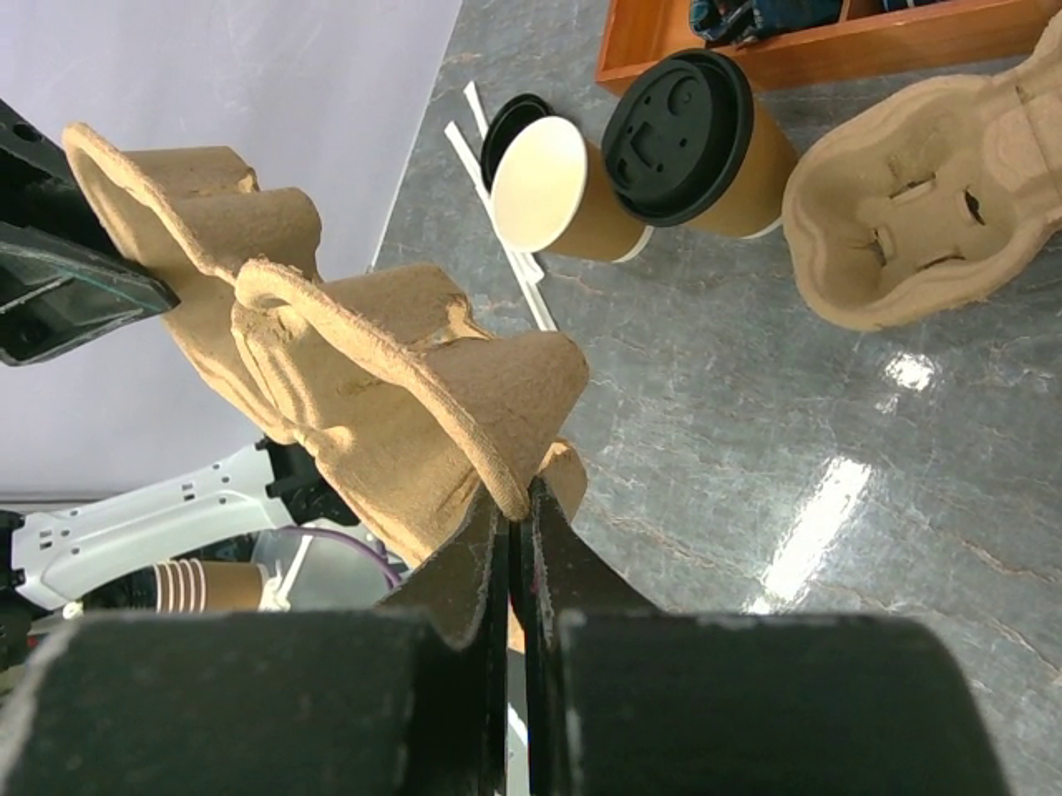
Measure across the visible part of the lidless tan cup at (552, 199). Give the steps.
Real size ≈ 9.5 cm
Edge pixels: (514, 141), (592, 259)
Apparent size = √((592 - 514)² + (259 - 141)²) = 141 px
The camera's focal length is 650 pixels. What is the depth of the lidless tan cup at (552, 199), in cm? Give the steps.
Depth = focal length · real size / apparent size = 650 · 9.5 / 141 = 43.8 cm
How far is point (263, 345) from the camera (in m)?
0.17
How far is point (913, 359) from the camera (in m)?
0.33
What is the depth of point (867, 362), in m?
0.35
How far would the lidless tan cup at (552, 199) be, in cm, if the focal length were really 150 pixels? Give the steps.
Depth = focal length · real size / apparent size = 150 · 9.5 / 141 = 10.1 cm
